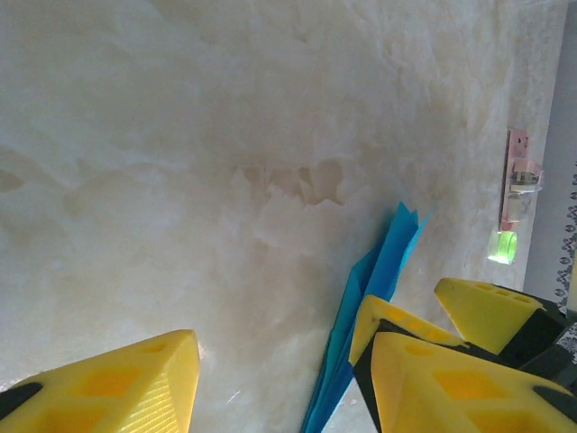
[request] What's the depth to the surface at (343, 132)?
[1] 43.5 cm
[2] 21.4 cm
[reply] 2
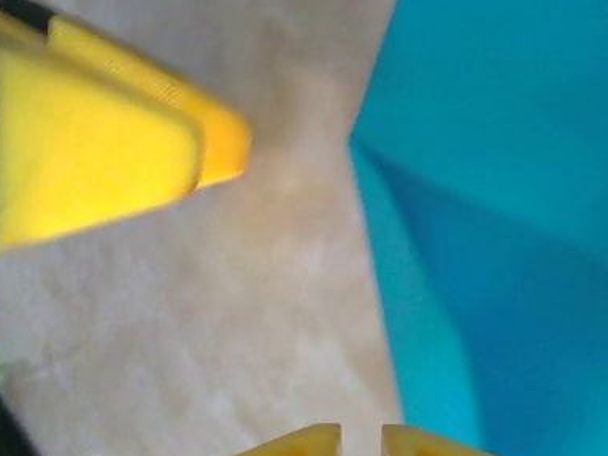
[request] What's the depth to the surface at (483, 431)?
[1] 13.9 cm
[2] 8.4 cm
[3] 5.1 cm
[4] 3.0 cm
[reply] 1
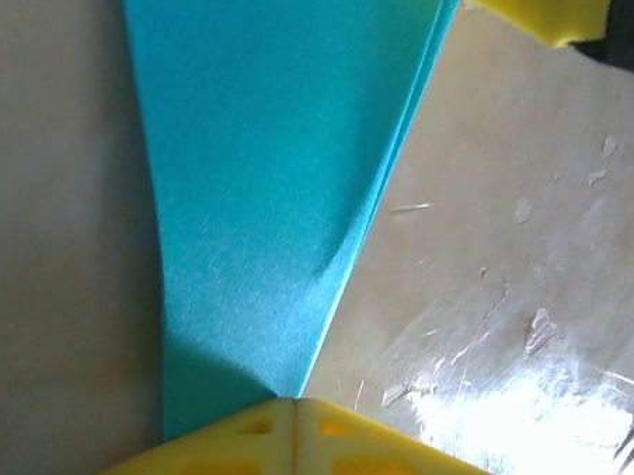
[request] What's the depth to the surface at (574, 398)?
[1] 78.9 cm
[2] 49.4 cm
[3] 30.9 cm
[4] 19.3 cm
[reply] 4
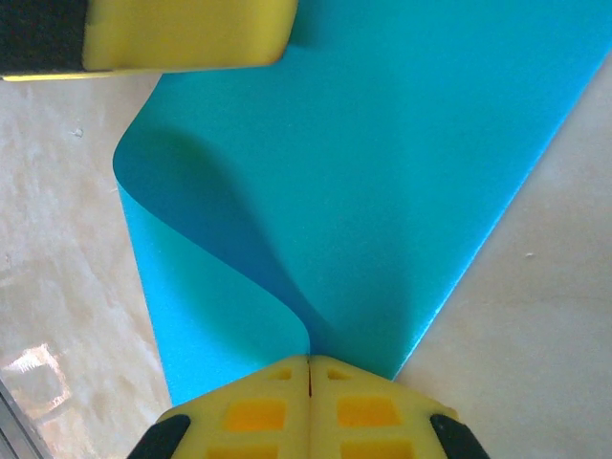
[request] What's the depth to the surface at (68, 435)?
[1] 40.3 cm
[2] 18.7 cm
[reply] 2
